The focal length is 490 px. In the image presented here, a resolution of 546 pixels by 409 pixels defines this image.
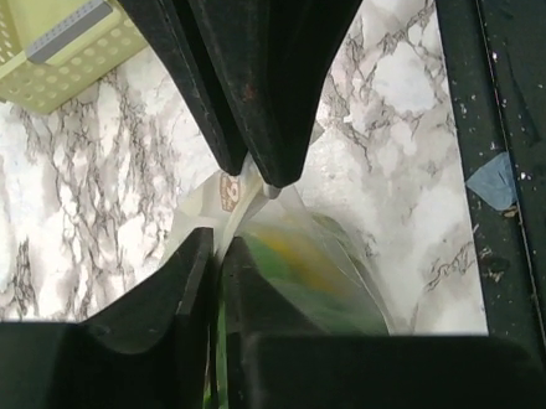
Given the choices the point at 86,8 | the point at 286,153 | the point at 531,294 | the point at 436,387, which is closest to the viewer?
the point at 436,387

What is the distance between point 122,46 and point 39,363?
43.6 centimetres

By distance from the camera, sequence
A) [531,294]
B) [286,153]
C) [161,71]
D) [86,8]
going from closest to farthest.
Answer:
[286,153] → [531,294] → [86,8] → [161,71]

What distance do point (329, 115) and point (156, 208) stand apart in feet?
0.525

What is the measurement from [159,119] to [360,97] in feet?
0.570

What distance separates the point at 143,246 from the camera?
39.9 cm

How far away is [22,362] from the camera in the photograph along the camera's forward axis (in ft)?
0.105

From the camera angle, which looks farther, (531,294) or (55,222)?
(55,222)

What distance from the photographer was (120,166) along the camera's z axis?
0.423 metres

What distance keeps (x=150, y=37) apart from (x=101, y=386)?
7.0 cm

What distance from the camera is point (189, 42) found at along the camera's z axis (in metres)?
0.090

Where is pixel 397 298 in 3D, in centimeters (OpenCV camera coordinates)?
(8.2, 6.2, 33.2)

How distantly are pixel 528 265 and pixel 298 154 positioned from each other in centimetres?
25.2

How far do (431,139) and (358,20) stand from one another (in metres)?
0.115

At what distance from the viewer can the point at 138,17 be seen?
0.290ft

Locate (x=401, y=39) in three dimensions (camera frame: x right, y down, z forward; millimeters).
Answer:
(97, -125, 370)

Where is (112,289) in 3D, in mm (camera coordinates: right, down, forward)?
(-134, 71, 399)

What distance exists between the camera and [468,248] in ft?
1.068

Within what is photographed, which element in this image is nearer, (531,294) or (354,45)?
(531,294)

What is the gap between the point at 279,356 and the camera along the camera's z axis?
0.032 m

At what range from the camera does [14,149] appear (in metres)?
0.467

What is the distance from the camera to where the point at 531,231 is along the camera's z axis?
32.0 centimetres

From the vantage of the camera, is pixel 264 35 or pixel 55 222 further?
pixel 55 222
